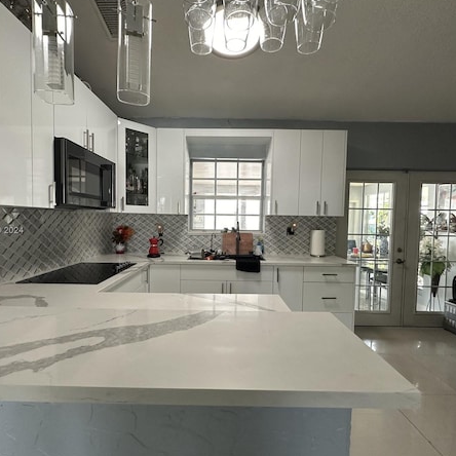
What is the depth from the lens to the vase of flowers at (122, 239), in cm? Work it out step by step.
Opposite edges: (122, 224), (122, 253)
Real size across the line of sight ≈ 34.4 cm
Size in pixels = 253 − 224 = 29 px
Focal length ≈ 290 px
Distance = focal length × real size / size in pixels = 290 × 34.4 / 29 = 344.0 cm
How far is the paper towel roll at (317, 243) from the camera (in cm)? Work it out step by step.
Opposite edges: (317, 229), (317, 257)
Real size across the line of sight ≈ 32.5 cm
Size in pixels = 257 − 229 = 28 px
Distance = focal length × real size / size in pixels = 290 × 32.5 / 28 = 336.6 cm
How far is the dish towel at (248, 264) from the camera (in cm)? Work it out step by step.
Opposite edges: (235, 263), (260, 263)
Real size across the line of sight ≈ 26.1 cm
Size in pixels = 260 − 235 = 25 px
Distance = focal length × real size / size in pixels = 290 × 26.1 / 25 = 302.8 cm
